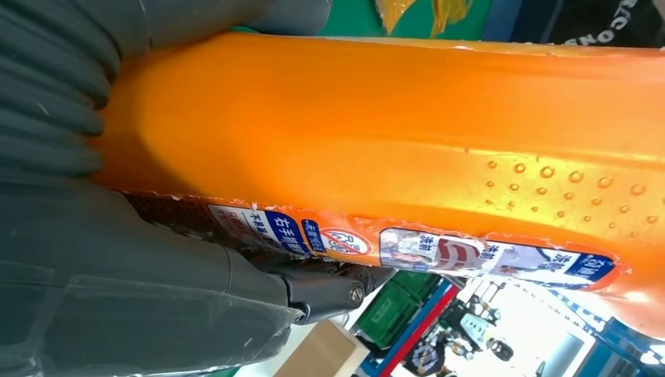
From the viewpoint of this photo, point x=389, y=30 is 468 mm away.
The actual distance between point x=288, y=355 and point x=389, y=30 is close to 795 mm.
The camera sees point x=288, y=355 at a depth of 881 mm.
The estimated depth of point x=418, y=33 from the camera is 532 mm.
